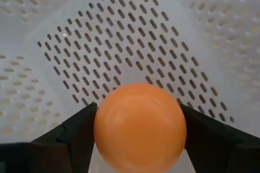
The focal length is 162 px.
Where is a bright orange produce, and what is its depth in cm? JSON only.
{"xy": [139, 126], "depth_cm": 6.9}
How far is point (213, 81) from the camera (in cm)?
12.5
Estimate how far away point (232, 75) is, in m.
0.124
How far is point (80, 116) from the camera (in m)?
0.085
